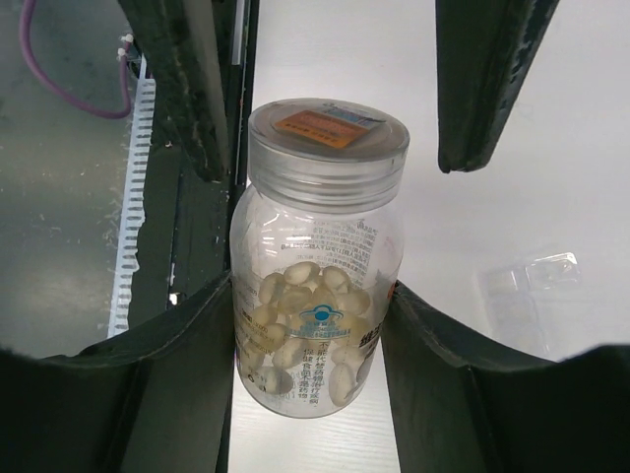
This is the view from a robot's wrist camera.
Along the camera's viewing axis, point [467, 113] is 3.4 inches out.
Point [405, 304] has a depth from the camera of 4.3 inches.
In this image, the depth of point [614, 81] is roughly 15.2 inches.
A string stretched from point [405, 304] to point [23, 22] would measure 25.3 inches.
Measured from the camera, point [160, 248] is 16.7 inches away.
